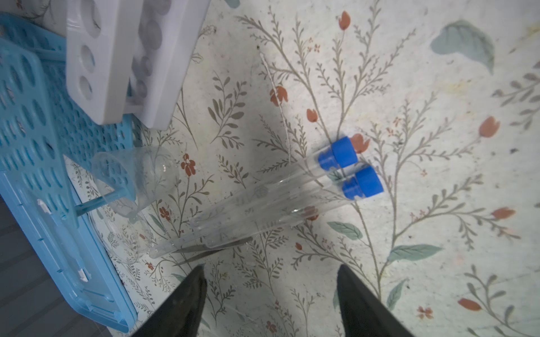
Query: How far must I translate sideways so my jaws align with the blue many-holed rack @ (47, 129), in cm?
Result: 14.6 centimeters to the left.
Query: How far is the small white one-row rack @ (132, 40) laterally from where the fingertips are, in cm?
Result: 7.4 centimeters to the left.
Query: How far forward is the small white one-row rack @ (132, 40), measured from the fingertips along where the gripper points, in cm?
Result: Roughly 6.2 centimeters.
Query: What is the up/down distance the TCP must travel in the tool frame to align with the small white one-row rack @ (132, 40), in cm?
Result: 10.0 centimeters up.
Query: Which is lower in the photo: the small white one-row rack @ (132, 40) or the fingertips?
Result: The fingertips.
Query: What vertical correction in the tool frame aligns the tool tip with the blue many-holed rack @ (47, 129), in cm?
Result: 5.3 centimeters up.
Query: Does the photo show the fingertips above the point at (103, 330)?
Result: Yes.
